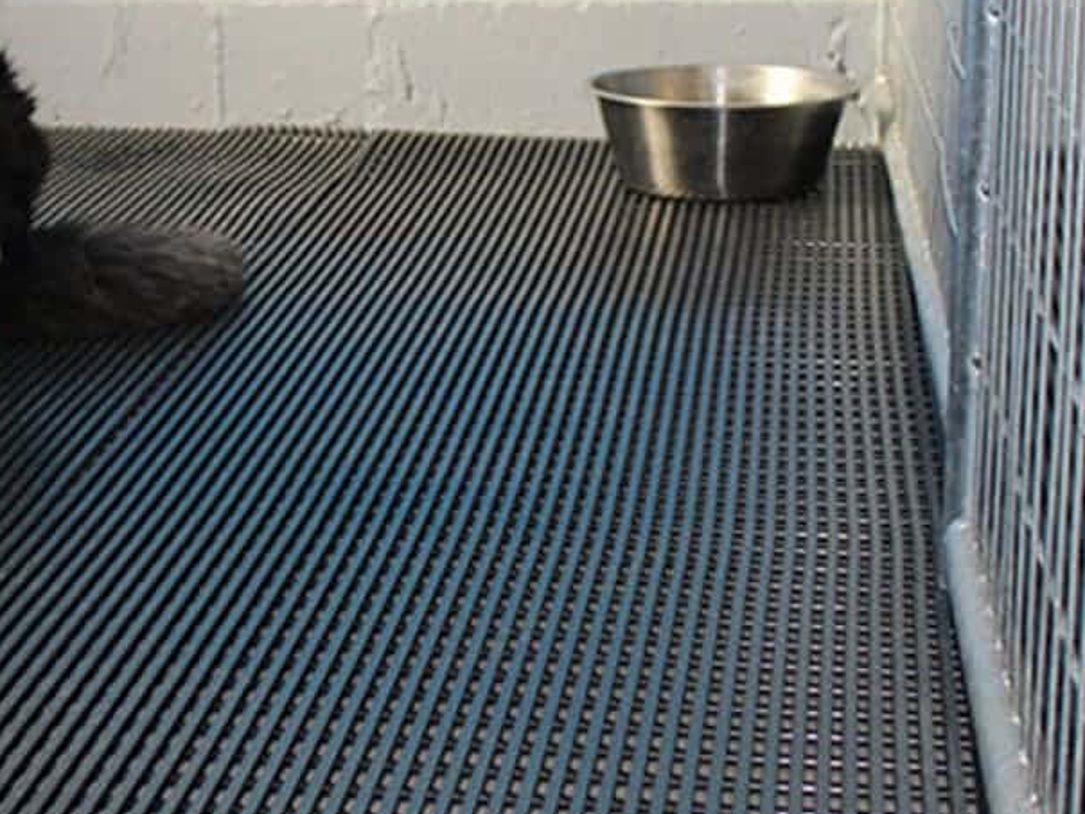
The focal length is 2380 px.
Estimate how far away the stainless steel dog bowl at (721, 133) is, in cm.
364.6
